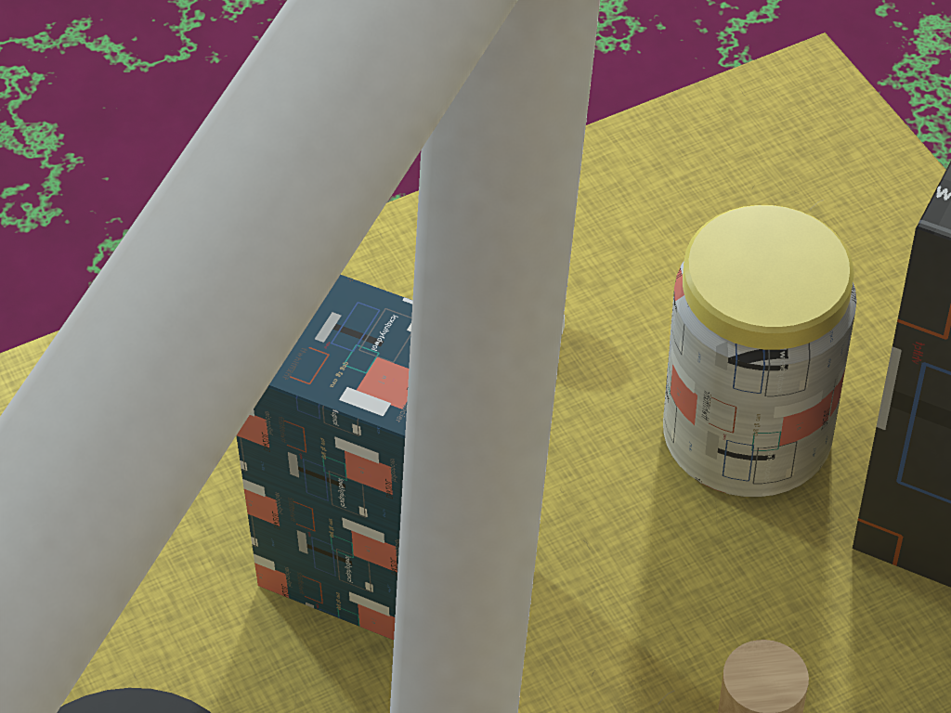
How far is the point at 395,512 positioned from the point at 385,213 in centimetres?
28.0

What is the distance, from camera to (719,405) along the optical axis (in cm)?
108.2

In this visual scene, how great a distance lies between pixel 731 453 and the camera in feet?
3.623

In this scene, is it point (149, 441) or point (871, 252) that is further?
point (871, 252)

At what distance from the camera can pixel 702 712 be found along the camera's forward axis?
3.487ft

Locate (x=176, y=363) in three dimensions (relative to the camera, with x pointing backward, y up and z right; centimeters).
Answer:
(-45.9, -0.1, -5.6)

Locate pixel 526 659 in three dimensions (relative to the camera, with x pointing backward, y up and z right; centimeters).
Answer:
(-108.1, -13.5, 2.3)

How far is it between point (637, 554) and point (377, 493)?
0.166m

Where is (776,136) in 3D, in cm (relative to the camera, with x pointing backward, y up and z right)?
(-127.9, 11.6, 15.9)

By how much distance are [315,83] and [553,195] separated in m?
0.118

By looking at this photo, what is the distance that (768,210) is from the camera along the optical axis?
108.0 cm

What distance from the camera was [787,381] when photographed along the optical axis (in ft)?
3.479

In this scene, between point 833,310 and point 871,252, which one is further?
point 871,252

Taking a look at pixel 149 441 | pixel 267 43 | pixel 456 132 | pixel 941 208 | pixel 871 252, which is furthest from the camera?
pixel 871 252

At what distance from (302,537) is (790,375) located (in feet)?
0.734

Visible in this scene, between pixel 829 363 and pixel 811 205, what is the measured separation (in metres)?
0.200

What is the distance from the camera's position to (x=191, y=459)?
463 millimetres

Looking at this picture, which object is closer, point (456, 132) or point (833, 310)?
point (456, 132)

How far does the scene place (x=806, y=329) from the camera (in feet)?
3.413

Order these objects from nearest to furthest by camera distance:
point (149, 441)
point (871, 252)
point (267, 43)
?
point (149, 441) → point (267, 43) → point (871, 252)

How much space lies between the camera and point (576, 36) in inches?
21.81

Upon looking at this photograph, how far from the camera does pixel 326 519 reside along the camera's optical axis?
3.393 ft

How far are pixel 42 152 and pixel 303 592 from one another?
1222 mm
